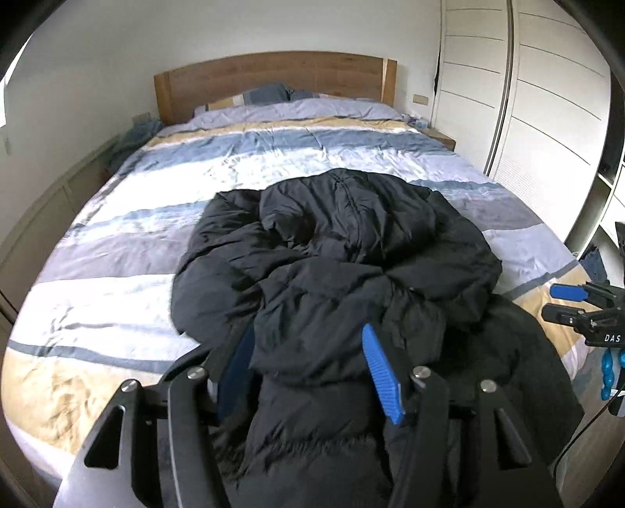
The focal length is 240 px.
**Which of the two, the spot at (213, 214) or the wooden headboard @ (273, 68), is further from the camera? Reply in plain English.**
The wooden headboard @ (273, 68) is the more distant one.

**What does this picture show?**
A robot gripper with blue pads is in front of a bed in a bedroom, where a black puffer jacket is laid out on striped bedding.

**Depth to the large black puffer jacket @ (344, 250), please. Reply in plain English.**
Close to 26.5 centimeters.

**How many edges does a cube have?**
A cube has twelve edges.

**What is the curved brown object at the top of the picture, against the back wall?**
It is a wooden headboard.

